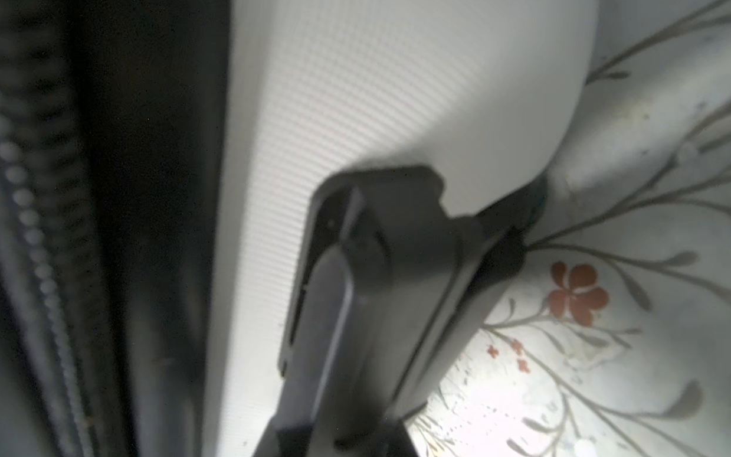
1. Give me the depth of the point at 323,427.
Seen from the camera, the point at 323,427 lies at a depth of 62 millimetres.
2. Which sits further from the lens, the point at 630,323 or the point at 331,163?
Comparing how far the point at 331,163 and the point at 630,323 are from the camera, the farther is the point at 630,323.
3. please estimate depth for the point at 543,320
The camera is separated from the point at 543,320 by 114 millimetres.
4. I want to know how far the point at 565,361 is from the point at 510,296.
The vector from the point at 565,361 to the point at 510,296 has a length of 21 millimetres.
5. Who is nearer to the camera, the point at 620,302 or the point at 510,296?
Between the point at 510,296 and the point at 620,302, the nearer to the camera turns out to be the point at 620,302.
